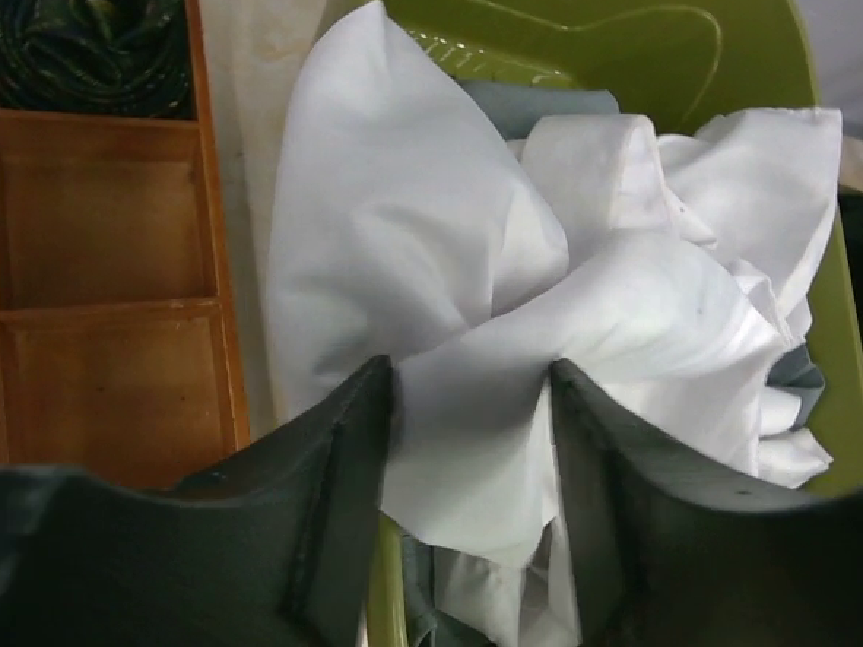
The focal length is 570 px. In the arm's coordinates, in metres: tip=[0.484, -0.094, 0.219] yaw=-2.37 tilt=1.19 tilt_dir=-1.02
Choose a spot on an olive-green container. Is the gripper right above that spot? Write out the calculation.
Olive-green container: pixel (691, 35)
Going straight down, the gripper lands at: (471, 373)
Error right in the image: about 0.196 m
Error up in the image: about 0.236 m
Image right, in the arm's axes = (cos(yaw), sin(yaw)) = (cos(-2.37), sin(-2.37)) = (-0.717, -0.697)
Image up, in the arm's axes = (-sin(yaw), cos(yaw)) = (0.697, -0.717)
Move = error right * image right + error up * image up = 0.196 * (-0.717, -0.697) + 0.236 * (0.697, -0.717) = (0.024, -0.306) m
Target = tip + move = (0.484, -0.094) + (0.024, -0.306) = (0.508, -0.400) m
Distance to move = sqrt(0.024^2 + (-0.306)^2) = 0.307 m
Lined up (within 0.02 m)? 0.307 >= 0.02, so no
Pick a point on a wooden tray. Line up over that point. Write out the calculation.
Wooden tray: pixel (117, 368)
Going straight down, the gripper lands at: (471, 373)
Error right in the image: about -0.094 m
Error up in the image: about 0.020 m
Image right, in the arm's axes = (cos(yaw), sin(yaw)) = (cos(-2.37), sin(-2.37)) = (-0.717, -0.697)
Image up, in the arm's axes = (-sin(yaw), cos(yaw)) = (0.697, -0.717)
Move = error right * image right + error up * image up = -0.094 * (-0.717, -0.697) + 0.020 * (0.697, -0.717) = (0.081, 0.051) m
Target = tip + move = (0.484, -0.094) + (0.081, 0.051) = (0.565, -0.043) m
Distance to move = sqrt(0.081^2 + 0.051^2) = 0.096 m
Lined up to begin with (within 0.02 m)? 0.096 >= 0.02, so no
